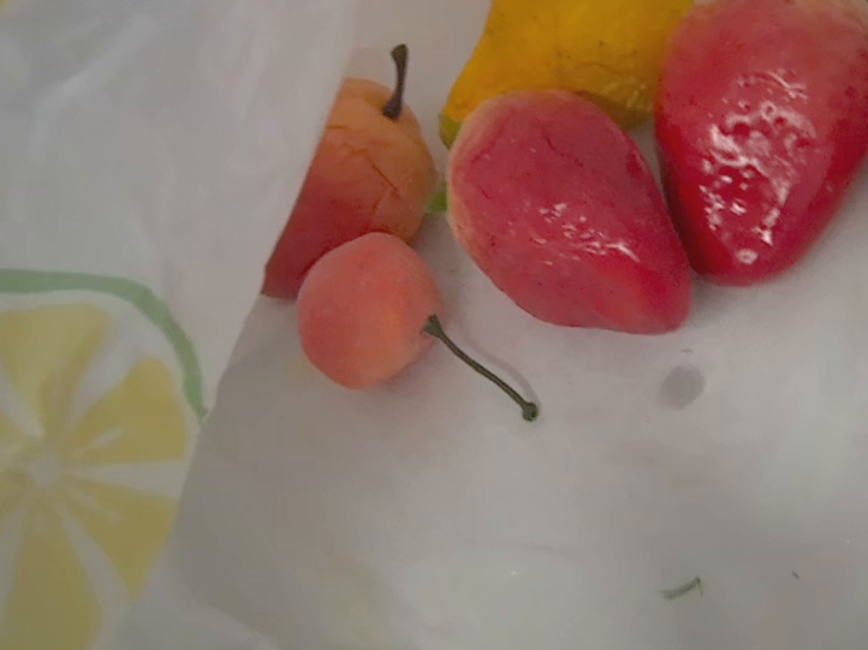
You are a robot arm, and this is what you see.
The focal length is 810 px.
breadth of the round pink-orange fruit at (x=364, y=311) ... 3.9 cm
distance camera to the round pink-orange fruit at (x=364, y=311) ... 21.0 cm
